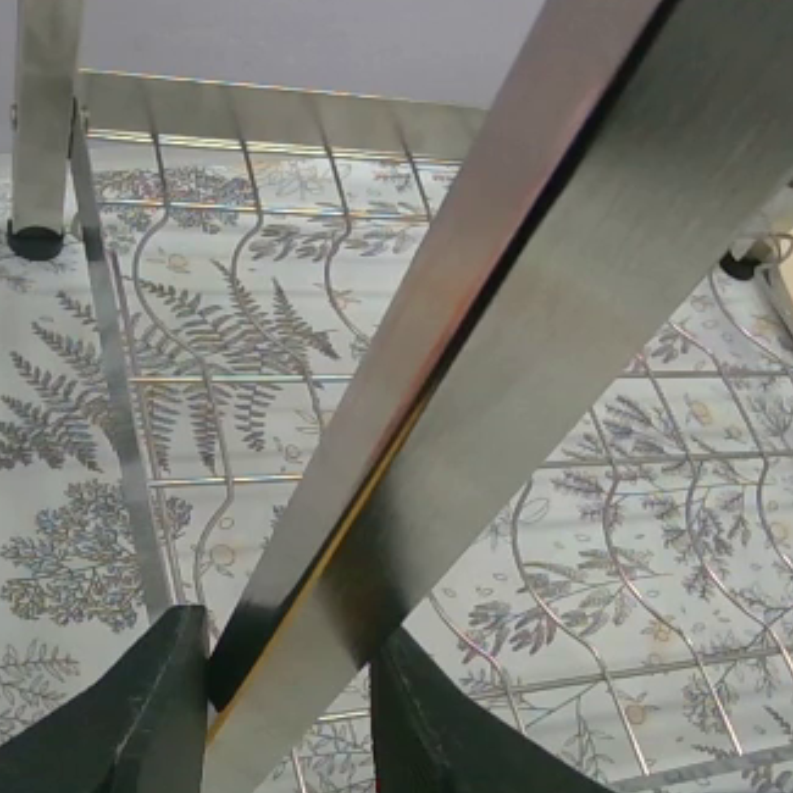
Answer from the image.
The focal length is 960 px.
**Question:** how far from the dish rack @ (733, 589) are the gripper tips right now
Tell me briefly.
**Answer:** 32.7 cm in a straight line.

